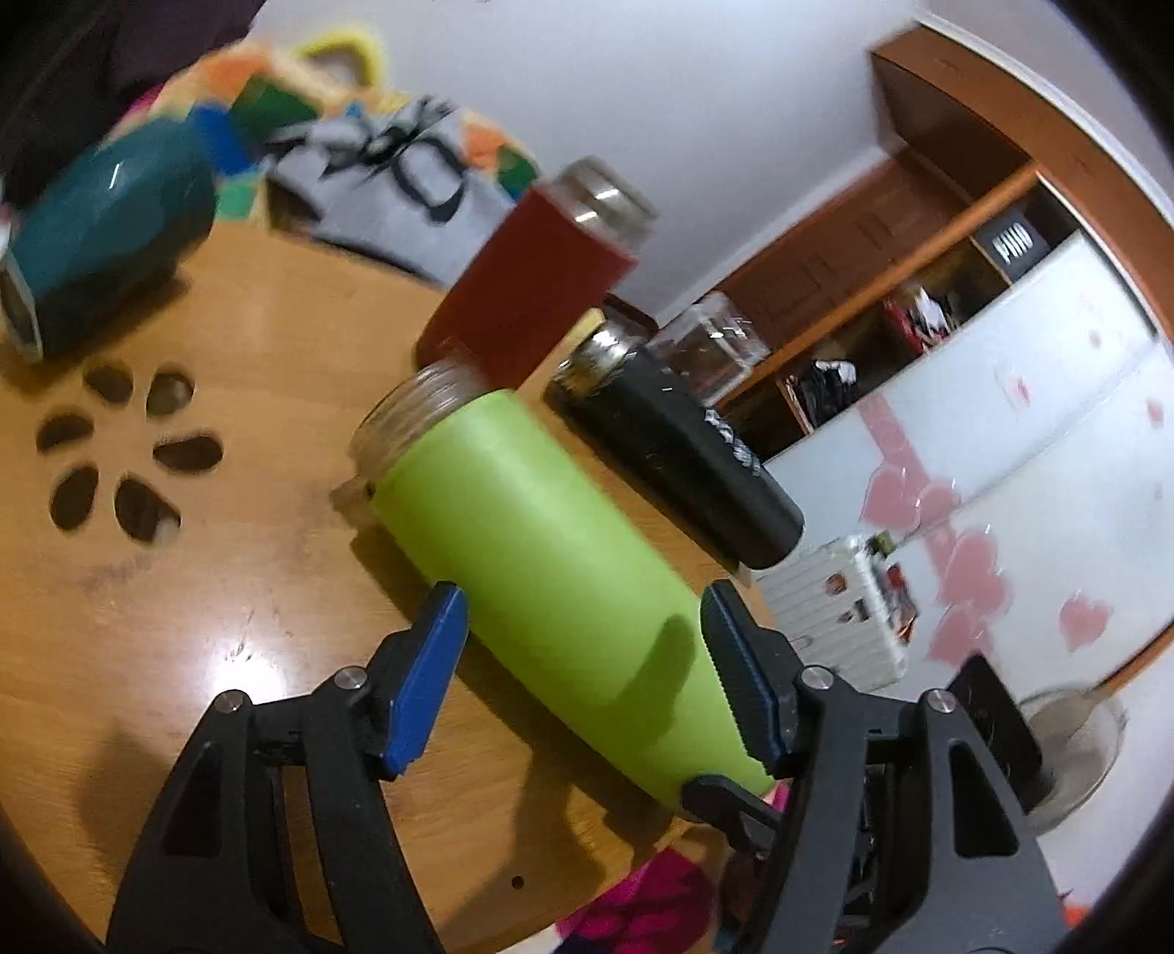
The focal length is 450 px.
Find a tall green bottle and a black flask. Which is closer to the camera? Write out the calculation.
Tall green bottle: pixel (478, 494), depth ≈ 12.2 cm
Black flask: pixel (625, 402), depth ≈ 26.4 cm
Depths: 12.2 < 26.4
Closer to the camera: tall green bottle
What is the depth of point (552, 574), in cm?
12.1
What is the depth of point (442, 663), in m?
0.09
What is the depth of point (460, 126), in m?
0.44
